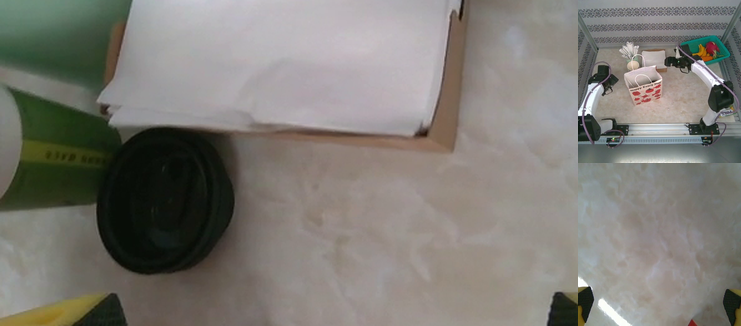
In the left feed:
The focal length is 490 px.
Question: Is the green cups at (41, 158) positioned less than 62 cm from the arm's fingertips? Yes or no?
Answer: yes

